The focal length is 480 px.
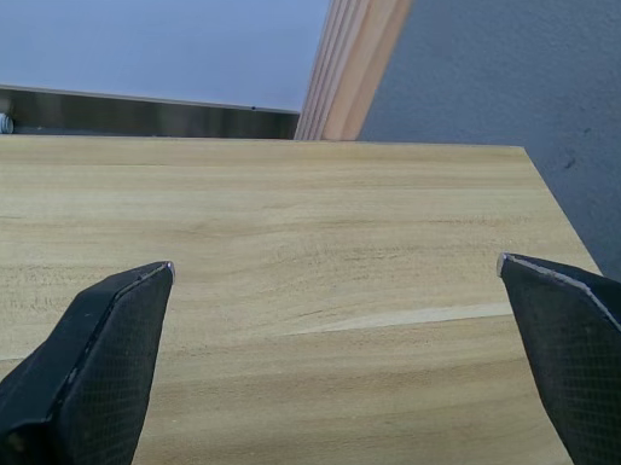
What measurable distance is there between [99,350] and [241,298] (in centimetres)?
9.0

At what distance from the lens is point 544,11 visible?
53.1 cm

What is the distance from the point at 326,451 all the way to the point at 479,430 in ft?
0.164

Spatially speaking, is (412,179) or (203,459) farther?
(412,179)

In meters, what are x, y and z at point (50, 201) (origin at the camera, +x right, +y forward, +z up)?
(-0.096, 0.169, 0.012)

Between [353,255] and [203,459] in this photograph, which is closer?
[203,459]

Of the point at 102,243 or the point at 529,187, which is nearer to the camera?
the point at 102,243

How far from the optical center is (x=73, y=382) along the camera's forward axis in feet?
0.202

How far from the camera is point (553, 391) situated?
8.7 centimetres

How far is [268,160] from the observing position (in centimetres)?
19.9

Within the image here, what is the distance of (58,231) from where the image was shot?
163 millimetres

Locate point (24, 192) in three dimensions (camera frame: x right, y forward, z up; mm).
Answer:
(-106, 170, 15)

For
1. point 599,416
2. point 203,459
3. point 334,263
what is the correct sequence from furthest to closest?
1. point 334,263
2. point 203,459
3. point 599,416

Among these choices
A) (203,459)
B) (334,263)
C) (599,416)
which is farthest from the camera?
(334,263)

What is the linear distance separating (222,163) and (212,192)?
0.055 feet

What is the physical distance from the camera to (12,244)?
15.8 centimetres

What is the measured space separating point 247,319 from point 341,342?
0.032m

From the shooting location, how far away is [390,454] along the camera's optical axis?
140 millimetres

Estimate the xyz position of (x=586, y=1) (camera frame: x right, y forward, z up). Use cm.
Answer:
(30.4, 51.5, 25.4)

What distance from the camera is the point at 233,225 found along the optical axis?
0.176m

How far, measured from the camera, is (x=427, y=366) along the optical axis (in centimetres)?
15.8

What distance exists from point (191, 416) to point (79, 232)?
0.077m

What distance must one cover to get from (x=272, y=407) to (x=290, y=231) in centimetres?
6.6
